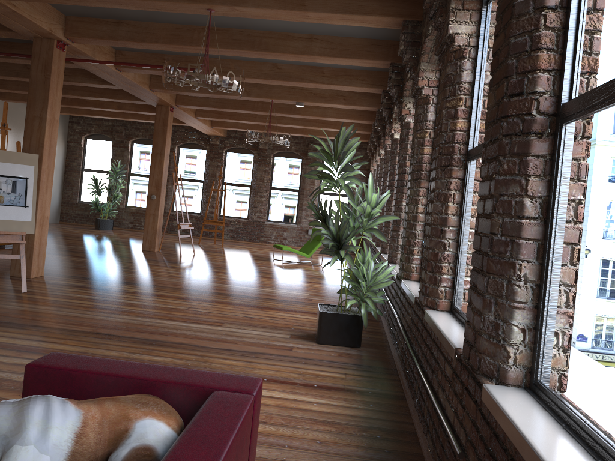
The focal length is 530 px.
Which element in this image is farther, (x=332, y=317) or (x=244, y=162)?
(x=244, y=162)

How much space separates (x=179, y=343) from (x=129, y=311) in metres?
1.27

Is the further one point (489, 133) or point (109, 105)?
point (109, 105)

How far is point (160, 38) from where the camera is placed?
22.0 ft

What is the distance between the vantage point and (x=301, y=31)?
649 cm

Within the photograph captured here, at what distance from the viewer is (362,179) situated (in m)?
15.7

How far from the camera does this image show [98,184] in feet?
50.6

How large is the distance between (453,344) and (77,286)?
5.39 meters

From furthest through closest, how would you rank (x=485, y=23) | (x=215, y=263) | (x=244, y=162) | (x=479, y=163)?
(x=244, y=162) → (x=215, y=263) → (x=485, y=23) → (x=479, y=163)

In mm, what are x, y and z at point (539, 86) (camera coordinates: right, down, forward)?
(851, -439, 1950)

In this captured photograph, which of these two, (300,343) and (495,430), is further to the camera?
(300,343)

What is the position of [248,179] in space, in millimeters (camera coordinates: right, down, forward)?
(-1776, -793, 16133)

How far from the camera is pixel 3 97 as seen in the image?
1300 cm

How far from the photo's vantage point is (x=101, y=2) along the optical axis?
5.38m

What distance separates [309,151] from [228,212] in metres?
3.10

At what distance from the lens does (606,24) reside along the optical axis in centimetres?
170

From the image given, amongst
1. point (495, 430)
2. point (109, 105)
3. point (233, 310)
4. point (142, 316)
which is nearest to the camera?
point (495, 430)

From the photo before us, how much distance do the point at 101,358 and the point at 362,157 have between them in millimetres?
13935

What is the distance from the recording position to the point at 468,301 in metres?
2.33

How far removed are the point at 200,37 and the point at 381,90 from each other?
2.82 m

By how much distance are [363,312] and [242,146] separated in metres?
11.7

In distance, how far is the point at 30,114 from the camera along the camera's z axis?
268 inches

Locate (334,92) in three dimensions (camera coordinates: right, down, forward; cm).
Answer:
(49, -203, 947)
